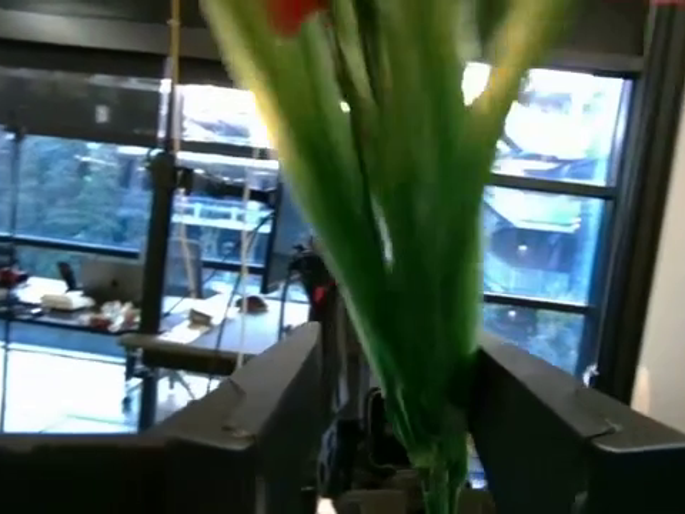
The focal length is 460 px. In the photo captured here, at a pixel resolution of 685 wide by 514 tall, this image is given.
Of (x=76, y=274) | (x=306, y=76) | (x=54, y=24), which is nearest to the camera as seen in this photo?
(x=306, y=76)

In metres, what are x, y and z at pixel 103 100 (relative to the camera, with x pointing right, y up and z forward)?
(-1.693, 1.107, 3.301)

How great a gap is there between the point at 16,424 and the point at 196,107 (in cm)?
227.2

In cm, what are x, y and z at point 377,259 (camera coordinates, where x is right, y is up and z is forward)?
(0.7, 0.0, 9.1)

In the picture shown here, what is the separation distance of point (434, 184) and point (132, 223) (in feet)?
11.704

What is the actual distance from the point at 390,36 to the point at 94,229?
12.079ft

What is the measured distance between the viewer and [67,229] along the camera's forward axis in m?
3.302

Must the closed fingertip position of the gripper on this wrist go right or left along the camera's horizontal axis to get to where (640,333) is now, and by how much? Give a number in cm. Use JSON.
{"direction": "right", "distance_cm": 34.7}

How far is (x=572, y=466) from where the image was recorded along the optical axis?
60 mm

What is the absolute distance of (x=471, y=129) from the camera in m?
0.082

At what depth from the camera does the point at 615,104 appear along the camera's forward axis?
321.5cm

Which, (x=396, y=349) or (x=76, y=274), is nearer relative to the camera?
(x=396, y=349)

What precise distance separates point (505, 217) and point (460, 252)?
3508 mm

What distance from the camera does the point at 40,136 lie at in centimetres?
331.4

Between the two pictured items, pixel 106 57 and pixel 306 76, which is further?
pixel 106 57

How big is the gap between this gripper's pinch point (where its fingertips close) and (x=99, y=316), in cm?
238.6

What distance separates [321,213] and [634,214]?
1.912 ft

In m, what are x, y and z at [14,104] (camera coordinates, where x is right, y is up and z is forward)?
(-2.329, 1.081, 3.313)

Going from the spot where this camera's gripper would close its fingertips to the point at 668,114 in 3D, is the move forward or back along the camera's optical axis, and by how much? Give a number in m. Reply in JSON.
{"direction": "forward", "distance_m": 0.391}

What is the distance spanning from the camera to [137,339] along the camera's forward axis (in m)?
1.046

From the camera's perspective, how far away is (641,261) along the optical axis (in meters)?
0.545

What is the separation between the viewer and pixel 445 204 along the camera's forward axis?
0.085 metres

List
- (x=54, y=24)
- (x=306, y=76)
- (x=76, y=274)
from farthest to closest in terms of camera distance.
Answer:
(x=54, y=24) → (x=76, y=274) → (x=306, y=76)

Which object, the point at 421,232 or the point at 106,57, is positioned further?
the point at 106,57

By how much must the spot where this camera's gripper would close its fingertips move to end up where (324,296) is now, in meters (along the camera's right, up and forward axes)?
(-0.030, -0.019, 0.361)

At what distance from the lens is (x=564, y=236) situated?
10.906 feet

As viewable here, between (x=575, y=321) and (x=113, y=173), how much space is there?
3.515 m
